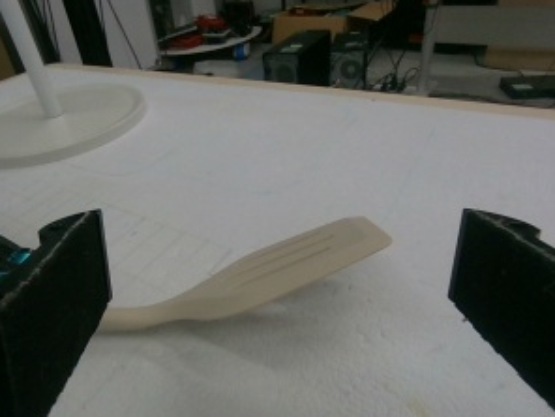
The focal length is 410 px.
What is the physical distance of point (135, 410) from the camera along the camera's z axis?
17.2 centimetres

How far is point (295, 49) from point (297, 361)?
5.681 ft

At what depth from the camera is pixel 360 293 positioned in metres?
0.22

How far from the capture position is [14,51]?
178.5 cm

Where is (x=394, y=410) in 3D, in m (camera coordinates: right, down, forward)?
(0.047, 0.082, 0.169)

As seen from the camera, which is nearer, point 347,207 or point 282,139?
point 347,207

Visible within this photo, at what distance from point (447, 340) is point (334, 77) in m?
1.74

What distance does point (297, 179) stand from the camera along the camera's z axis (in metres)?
0.32

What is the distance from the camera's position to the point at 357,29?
2.52 meters

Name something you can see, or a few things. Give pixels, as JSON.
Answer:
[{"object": "spatula", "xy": [280, 271]}]

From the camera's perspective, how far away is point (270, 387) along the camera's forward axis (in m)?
0.18

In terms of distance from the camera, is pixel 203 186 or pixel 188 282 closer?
pixel 188 282

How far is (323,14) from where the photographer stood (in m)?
2.82

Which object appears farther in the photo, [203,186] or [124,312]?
[203,186]

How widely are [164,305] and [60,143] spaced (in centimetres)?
25.8

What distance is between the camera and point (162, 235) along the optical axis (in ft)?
0.89

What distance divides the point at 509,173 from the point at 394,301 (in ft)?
0.51

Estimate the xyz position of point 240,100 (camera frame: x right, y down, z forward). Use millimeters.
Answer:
(-43, -124, 470)
